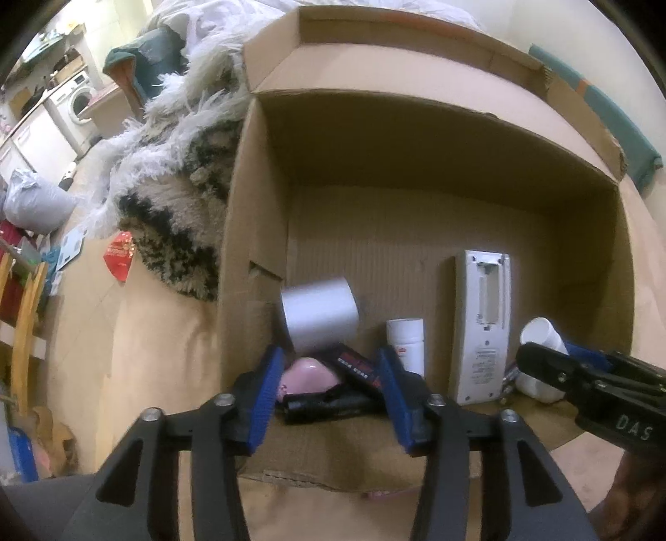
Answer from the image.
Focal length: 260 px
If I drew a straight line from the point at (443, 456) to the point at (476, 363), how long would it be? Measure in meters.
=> 0.141 m
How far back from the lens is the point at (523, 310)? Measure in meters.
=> 0.185 m
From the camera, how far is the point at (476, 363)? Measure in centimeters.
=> 16.4 cm
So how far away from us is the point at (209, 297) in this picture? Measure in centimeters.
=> 20.9 cm
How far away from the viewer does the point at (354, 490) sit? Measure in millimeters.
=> 83 mm
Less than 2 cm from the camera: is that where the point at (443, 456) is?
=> no
